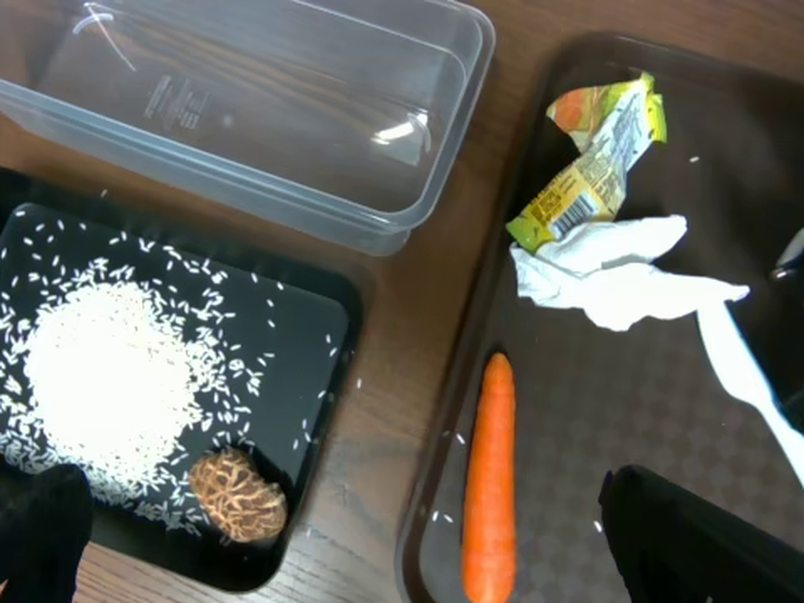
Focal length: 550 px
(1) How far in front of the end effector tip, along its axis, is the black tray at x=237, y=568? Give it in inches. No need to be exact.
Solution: Approximately 6 in.
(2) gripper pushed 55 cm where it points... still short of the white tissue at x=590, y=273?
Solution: No.
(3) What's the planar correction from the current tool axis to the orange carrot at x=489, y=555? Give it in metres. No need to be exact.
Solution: Right 0.08 m, then down 0.19 m.
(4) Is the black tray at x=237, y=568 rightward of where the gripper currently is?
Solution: No.
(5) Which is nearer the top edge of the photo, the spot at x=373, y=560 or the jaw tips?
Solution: The jaw tips.
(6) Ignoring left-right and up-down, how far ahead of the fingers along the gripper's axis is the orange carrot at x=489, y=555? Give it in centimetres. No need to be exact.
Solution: Approximately 14 cm.
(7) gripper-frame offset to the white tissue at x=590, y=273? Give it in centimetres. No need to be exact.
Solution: Right 14 cm, then down 6 cm, then forward 23 cm.
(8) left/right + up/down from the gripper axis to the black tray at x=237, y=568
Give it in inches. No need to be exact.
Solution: Left 3 in, then down 8 in.
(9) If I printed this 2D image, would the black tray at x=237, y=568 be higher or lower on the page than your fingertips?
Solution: Lower.
